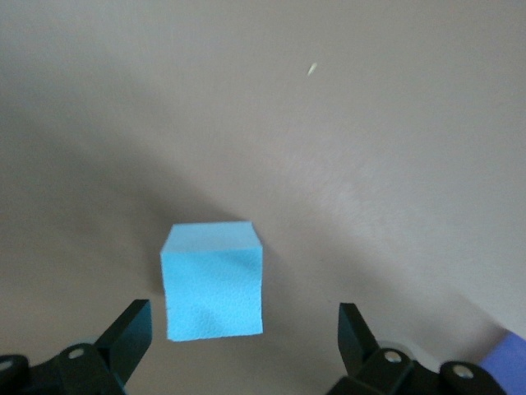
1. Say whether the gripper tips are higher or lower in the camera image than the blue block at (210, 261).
Lower
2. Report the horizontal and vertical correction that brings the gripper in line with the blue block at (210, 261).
Left by 2.1 centimeters, up by 2.6 centimeters
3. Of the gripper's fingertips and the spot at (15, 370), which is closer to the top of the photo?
The gripper's fingertips
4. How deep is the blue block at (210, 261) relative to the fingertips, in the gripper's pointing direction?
2.2 centimeters
